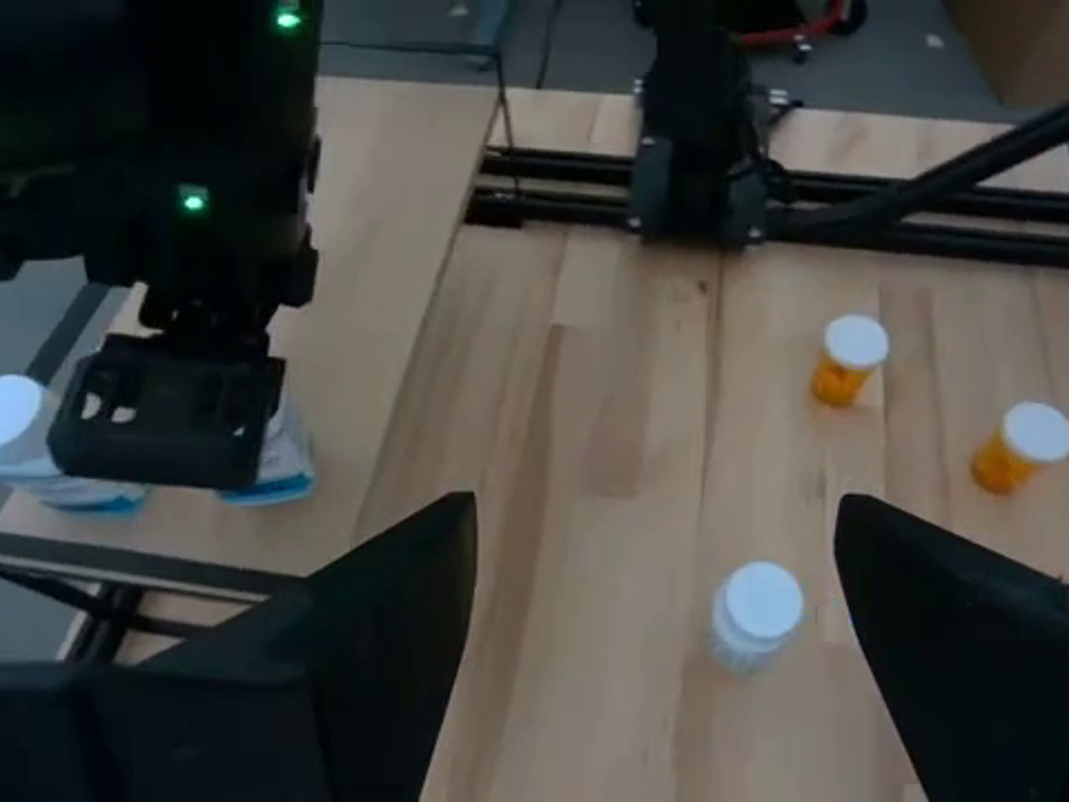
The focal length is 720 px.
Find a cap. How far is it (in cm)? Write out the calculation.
Position in the image: (854, 341)
Opposite edges: (825, 341), (887, 341)
Span in the image = 887 - 825 = 62 px
Real span ≈ 4.6 cm
Depth = focal length × real span / span in the image = 720 × 4.6 / 62 = 53.4 cm
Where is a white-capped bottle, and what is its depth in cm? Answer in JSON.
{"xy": [283, 464], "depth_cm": 33.5}
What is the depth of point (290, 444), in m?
0.339
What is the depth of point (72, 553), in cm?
34.3
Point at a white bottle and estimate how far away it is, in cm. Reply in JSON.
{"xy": [3, 415], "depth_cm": 31.8}
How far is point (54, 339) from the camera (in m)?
1.688
